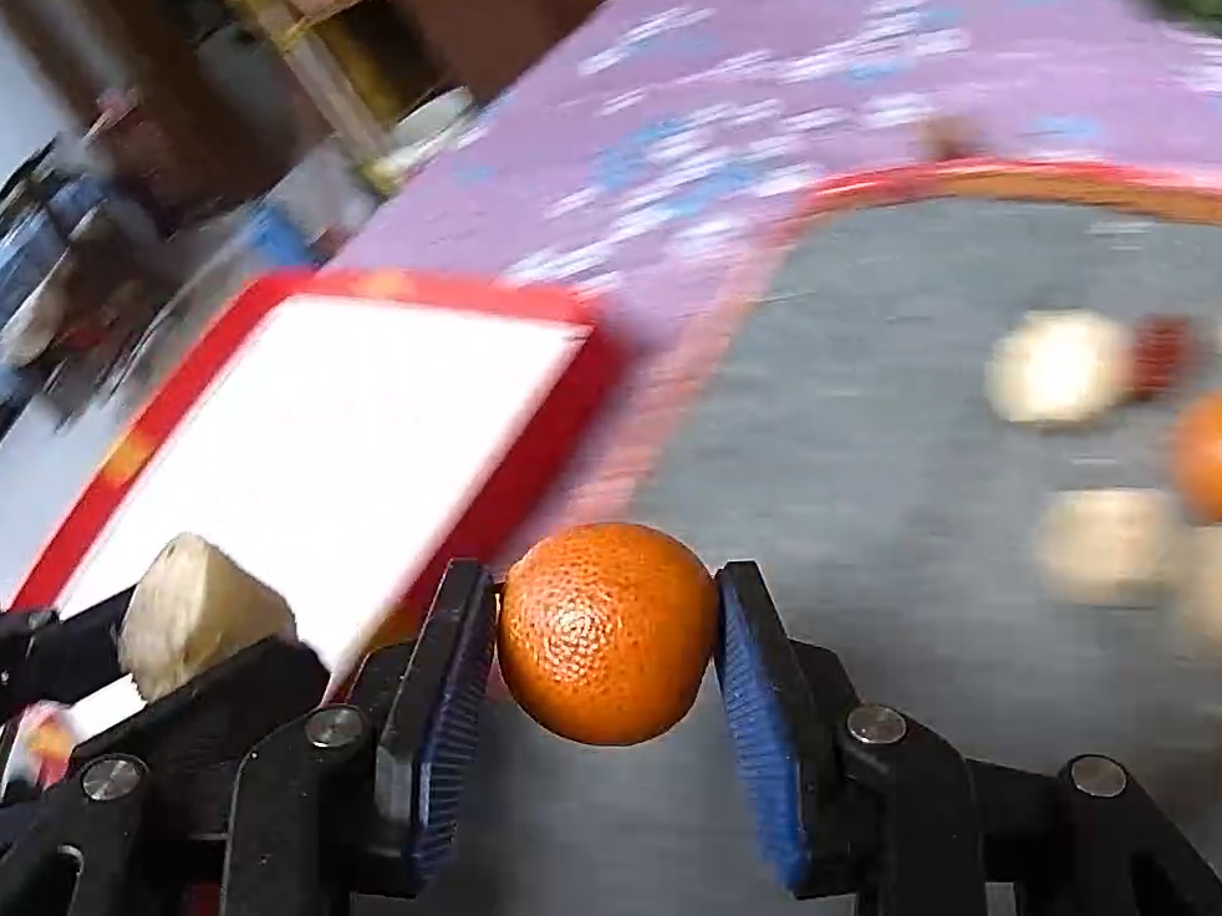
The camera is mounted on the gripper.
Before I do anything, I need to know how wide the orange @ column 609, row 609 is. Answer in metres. Approximately 0.032m.
